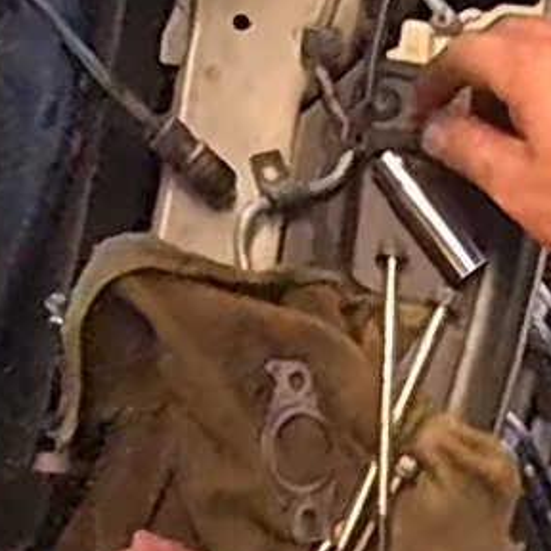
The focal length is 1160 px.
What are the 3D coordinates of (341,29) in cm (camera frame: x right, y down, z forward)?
(3.0, -11.0, 51.5)

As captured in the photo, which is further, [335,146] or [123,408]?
[335,146]

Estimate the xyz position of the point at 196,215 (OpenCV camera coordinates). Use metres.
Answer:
(-0.034, -0.026, 0.493)

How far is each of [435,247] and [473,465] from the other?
0.095m

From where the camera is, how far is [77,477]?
0.458 m

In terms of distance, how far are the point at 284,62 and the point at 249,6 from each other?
0.099 ft

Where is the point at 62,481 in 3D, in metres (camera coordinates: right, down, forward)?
(-0.083, 0.080, 0.458)

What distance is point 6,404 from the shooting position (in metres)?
0.459

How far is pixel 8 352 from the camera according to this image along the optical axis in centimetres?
46.1

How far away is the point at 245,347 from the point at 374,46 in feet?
0.500

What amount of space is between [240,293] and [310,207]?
0.207 ft

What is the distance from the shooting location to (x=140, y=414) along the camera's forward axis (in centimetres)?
46.3

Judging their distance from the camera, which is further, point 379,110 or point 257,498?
point 379,110

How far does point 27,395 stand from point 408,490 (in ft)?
0.537

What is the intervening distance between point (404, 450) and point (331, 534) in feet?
0.150

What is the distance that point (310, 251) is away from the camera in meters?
0.501

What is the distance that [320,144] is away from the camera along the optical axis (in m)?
0.510

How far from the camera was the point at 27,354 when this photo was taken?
18.13 inches

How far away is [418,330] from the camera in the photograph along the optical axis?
508 millimetres

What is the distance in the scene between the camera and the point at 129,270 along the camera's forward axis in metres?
0.419
